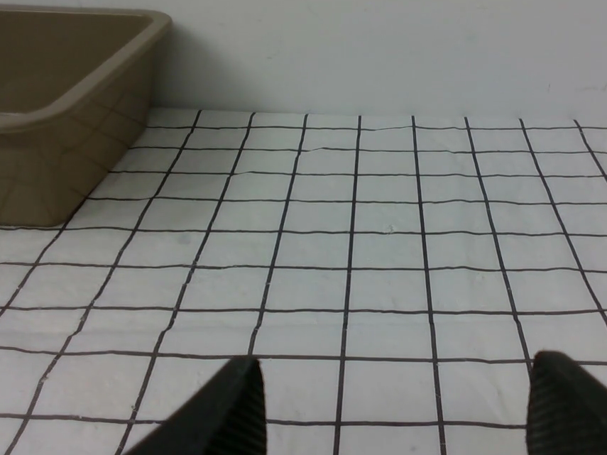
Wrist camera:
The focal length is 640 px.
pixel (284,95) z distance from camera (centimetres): 60
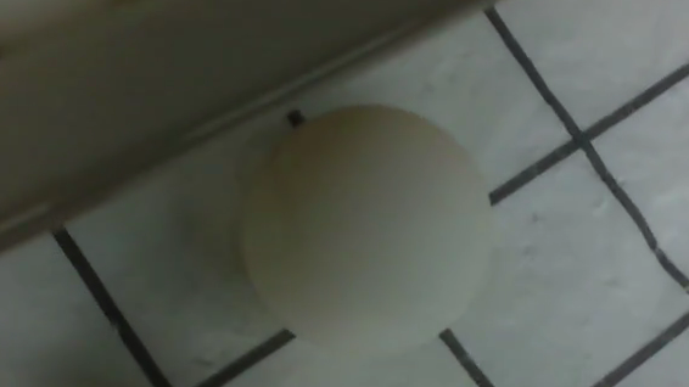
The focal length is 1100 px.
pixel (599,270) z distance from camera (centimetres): 21
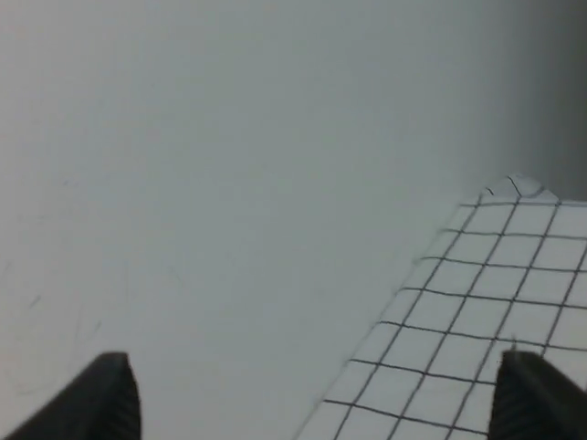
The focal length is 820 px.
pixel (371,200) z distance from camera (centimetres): 67
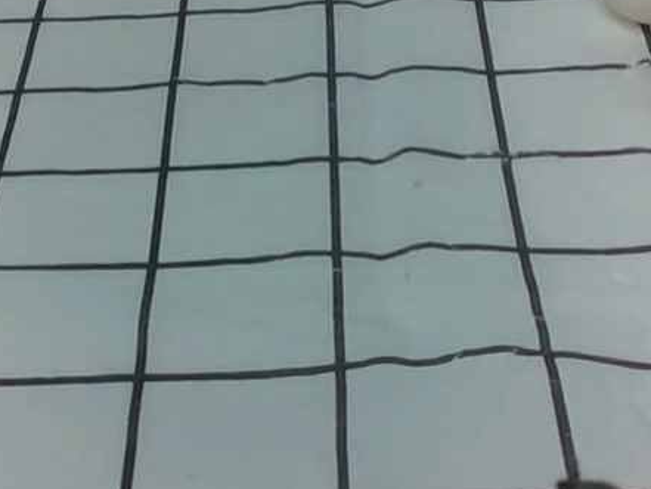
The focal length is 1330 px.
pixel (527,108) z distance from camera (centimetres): 36
